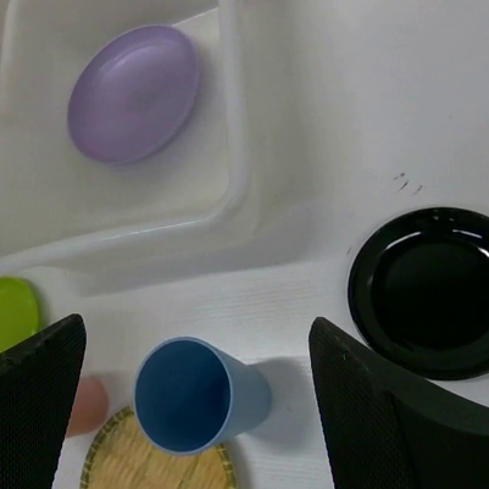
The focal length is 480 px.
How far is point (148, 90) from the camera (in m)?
0.621
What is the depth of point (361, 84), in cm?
50.5
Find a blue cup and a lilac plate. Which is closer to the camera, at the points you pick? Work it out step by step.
Blue cup: at (196, 396), depth ≈ 44.4 cm
Lilac plate: at (134, 94), depth ≈ 62.9 cm
Comparison: 44.4 < 62.9
Closer: blue cup
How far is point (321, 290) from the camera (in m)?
0.466
